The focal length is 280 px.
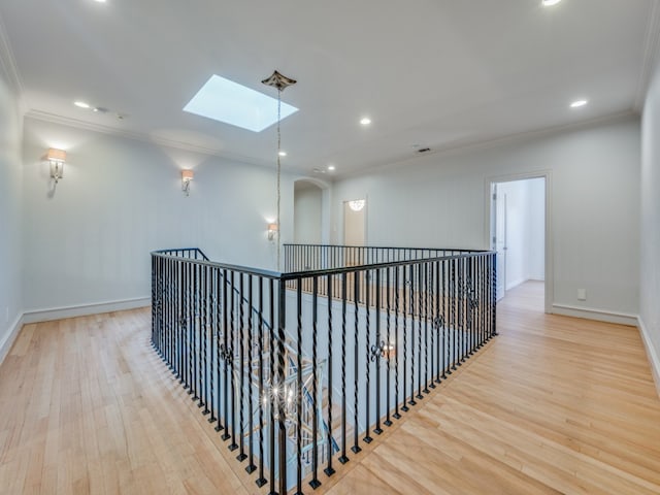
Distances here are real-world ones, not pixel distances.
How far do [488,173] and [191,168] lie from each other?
5.26m

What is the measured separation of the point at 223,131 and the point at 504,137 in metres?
4.46

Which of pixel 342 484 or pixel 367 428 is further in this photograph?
pixel 367 428

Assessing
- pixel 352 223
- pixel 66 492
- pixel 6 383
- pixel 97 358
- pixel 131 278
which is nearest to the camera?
pixel 66 492

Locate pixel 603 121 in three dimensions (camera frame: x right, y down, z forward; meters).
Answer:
(3.65, -1.68, 3.75)

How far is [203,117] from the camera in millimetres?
3863

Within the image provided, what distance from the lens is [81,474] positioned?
4.61 ft

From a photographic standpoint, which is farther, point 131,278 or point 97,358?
point 131,278

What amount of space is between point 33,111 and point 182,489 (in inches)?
192

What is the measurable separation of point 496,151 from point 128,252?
20.5ft

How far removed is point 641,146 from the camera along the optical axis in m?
3.38

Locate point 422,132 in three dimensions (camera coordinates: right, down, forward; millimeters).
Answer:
(1433, -1785, 4363)

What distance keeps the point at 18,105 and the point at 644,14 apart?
6.06 m

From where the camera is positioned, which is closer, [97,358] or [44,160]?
[97,358]

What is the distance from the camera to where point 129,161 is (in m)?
4.49

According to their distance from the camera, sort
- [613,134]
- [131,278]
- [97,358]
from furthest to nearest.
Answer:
[131,278], [613,134], [97,358]

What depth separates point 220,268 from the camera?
1775 mm

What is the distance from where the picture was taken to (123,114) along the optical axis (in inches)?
147

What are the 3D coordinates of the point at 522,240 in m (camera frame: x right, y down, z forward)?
(4.93, -0.17, 7.20)

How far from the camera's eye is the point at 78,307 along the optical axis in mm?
4055

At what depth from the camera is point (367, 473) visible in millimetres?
1376

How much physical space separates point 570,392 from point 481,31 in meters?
2.83

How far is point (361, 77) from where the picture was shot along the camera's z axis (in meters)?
2.85
